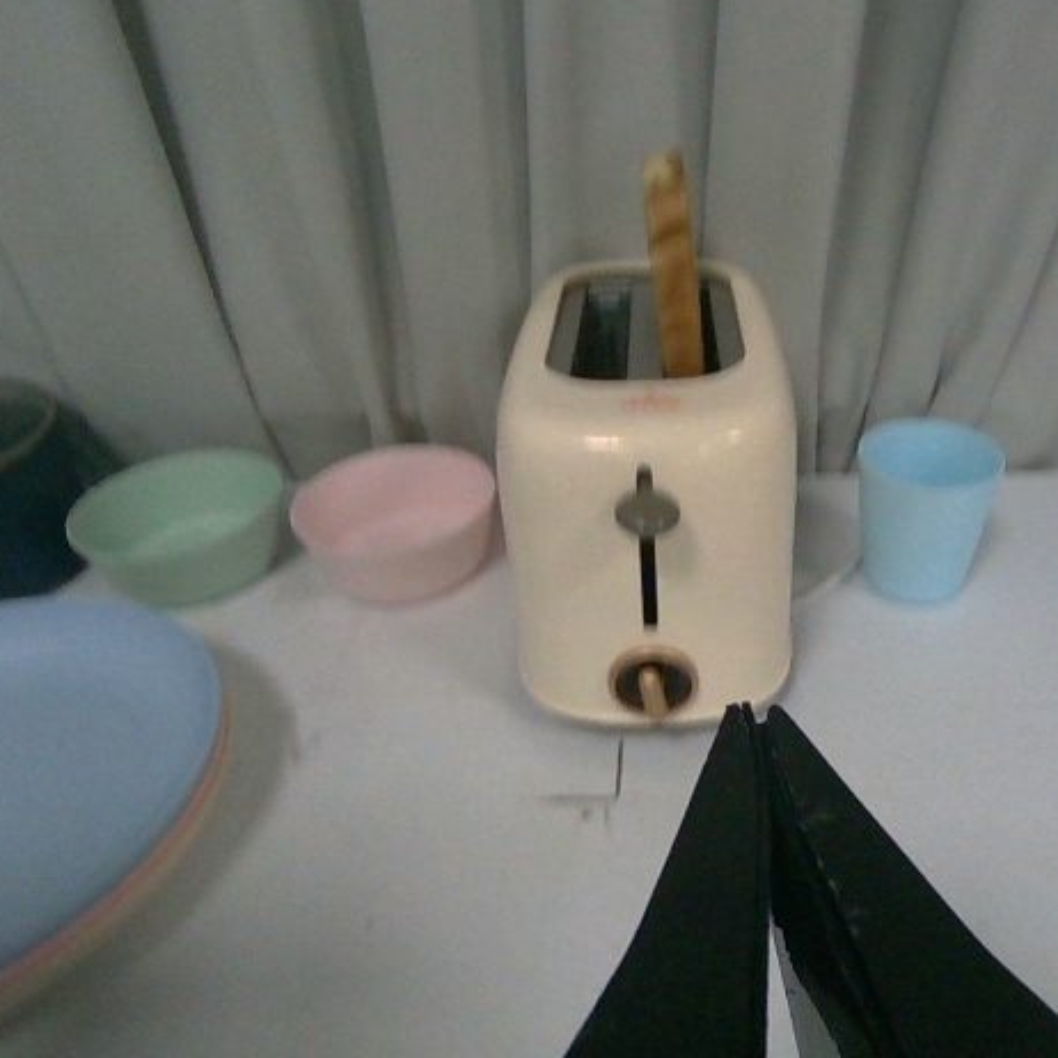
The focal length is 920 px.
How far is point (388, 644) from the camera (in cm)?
49.0
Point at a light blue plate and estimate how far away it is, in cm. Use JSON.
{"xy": [65, 715], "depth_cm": 43.5}
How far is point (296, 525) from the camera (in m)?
0.51
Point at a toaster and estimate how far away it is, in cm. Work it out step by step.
Pixel: (646, 486)
Edge pixels: (500, 493), (793, 493)
Size in pixels = 793 - 500 = 293 px
Real size: about 12.1 cm
Distance = focal length * real size / size in pixels = 920 * 12.1 / 293 = 38.0 cm
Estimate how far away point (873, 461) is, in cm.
50.3
